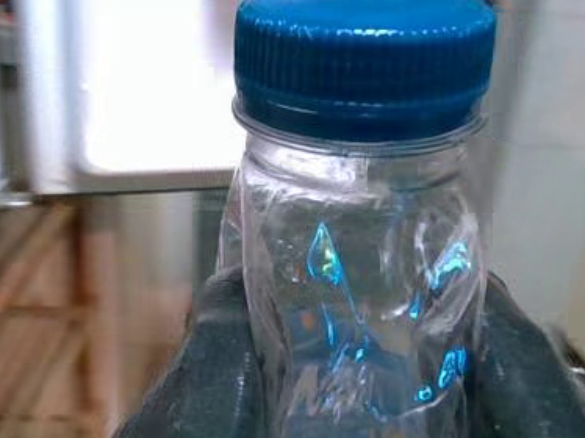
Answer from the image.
The estimated depth of the blue cap near column 365, row 41 from the camera is 62 millimetres.
The Euclidean distance from the spot at pixel column 175, row 19 to the blue cap near column 365, row 41 measures 614 millimetres.
The extra depth of the spot at pixel column 157, row 0 over the spot at pixel column 341, row 186 is 554 millimetres.
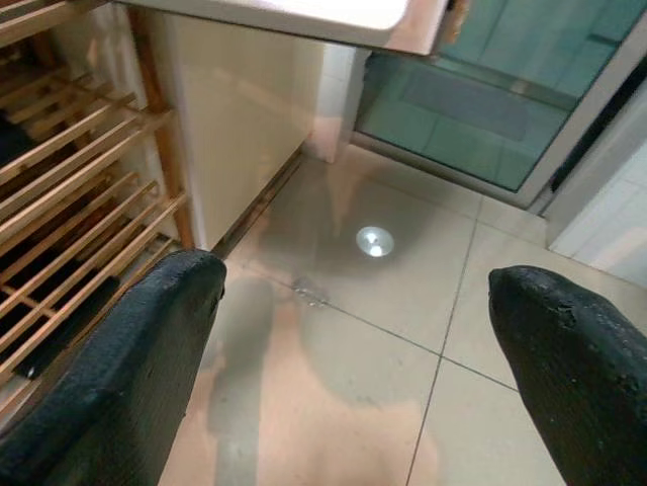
The estimated depth of the spot at pixel column 565, row 73 from the camera is 1008 millimetres.
The Euclidean distance from the tiled floor near column 383, row 334 to the spot at pixel column 380, row 320 measures 34 millimetres.
